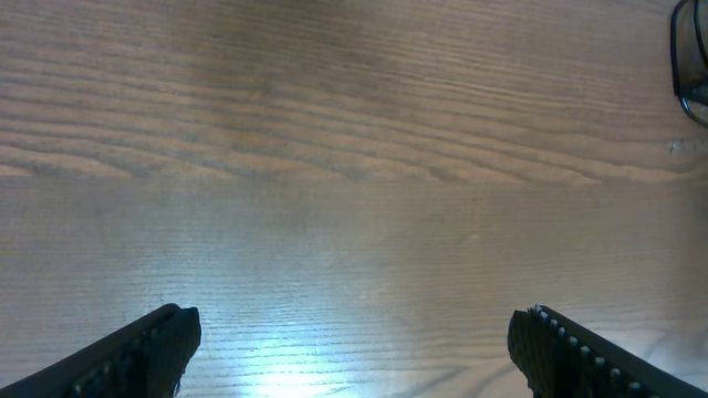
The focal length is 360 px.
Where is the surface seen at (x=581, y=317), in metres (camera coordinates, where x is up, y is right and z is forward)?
(-0.128, 0.244, 0.386)

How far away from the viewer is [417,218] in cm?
32.6

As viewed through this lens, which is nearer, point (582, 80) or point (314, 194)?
point (314, 194)

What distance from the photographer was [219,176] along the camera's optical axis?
0.277m

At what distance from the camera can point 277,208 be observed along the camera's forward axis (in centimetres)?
29.0

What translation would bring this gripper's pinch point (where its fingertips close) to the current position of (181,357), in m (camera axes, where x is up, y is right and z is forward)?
(-0.010, -0.047, 0.003)

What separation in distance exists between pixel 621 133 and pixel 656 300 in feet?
0.665

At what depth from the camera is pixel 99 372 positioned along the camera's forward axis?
6.6 cm

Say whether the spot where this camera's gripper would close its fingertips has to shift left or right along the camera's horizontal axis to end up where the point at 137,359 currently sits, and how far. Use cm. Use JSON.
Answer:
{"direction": "left", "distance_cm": 4.6}

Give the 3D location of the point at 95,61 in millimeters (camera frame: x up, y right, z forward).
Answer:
(97, -184, 251)

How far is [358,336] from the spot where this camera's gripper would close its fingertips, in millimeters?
236

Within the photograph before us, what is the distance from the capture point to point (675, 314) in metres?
0.428

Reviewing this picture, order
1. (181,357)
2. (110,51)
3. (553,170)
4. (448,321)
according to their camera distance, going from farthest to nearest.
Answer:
(553,170) → (448,321) → (110,51) → (181,357)

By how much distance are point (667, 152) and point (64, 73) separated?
59.0cm

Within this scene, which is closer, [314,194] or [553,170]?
[314,194]

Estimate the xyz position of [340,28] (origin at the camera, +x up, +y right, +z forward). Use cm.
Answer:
(14.3, -1.4, 29.9)

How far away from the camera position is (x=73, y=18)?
246 millimetres

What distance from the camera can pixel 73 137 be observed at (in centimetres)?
24.9

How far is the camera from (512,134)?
13.86 inches

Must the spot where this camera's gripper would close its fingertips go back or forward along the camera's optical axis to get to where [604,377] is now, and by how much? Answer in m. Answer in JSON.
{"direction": "back", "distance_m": 0.028}

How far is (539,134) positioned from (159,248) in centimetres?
35.9

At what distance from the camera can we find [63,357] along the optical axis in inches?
9.92

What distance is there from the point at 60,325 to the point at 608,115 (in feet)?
1.749

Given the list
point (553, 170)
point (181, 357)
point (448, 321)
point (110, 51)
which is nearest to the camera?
point (181, 357)

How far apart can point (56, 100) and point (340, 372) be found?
298 millimetres

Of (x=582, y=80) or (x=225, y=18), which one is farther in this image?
(x=582, y=80)

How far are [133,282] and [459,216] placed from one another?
27.6 centimetres
